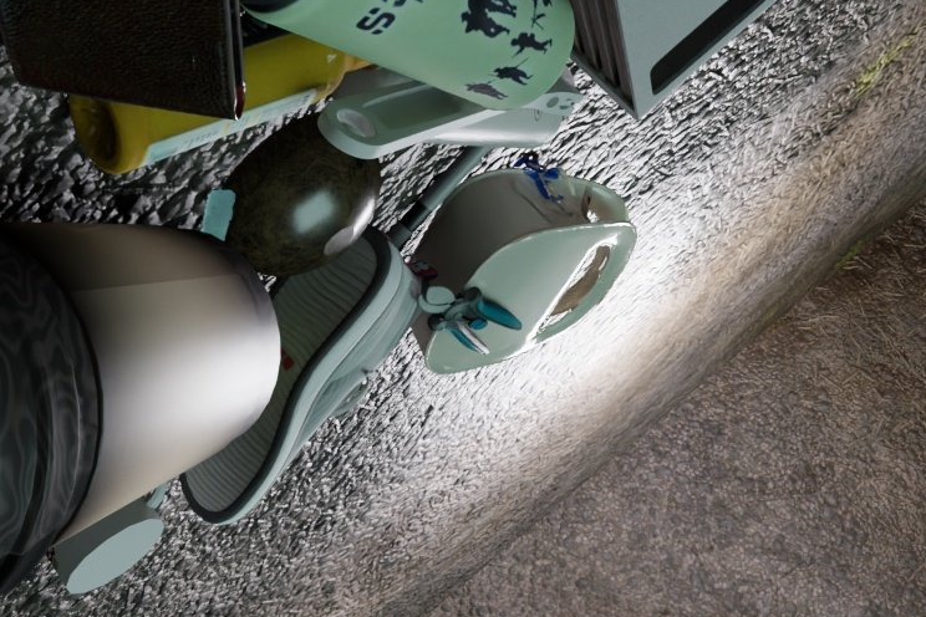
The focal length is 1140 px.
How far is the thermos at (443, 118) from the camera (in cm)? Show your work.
Edges: (320, 113), (570, 113)
True size across the line of sight ≈ 16.4 cm
Size in the image = 570 - 320 = 250 px
Distance from the camera = focal length × true size / size in the image = 1140 × 16.4 / 250 = 74.8 cm
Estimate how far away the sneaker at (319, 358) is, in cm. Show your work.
Edges: (391, 243), (193, 511)
True size across the line of sight ≈ 25.4 cm
Size in the image = √((391 - 193)² + (511 - 243)²) = 333 px
Distance from the camera = focal length × true size / size in the image = 1140 × 25.4 / 333 = 87.0 cm
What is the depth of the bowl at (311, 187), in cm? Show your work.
Edges: (373, 159), (262, 274)
True size across the line of sight ≈ 10.1 cm
Size in the image = √((373 - 262)² + (274 - 159)²) = 160 px
Distance from the camera = focal length × true size / size in the image = 1140 × 10.1 / 160 = 72.0 cm
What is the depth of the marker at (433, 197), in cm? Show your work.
Edges: (480, 146), (391, 242)
True size across the line of sight ≈ 10.1 cm
Size in the image = √((480 - 391)² + (242 - 146)²) = 131 px
Distance from the camera = focal length × true size / size in the image = 1140 × 10.1 / 131 = 87.9 cm
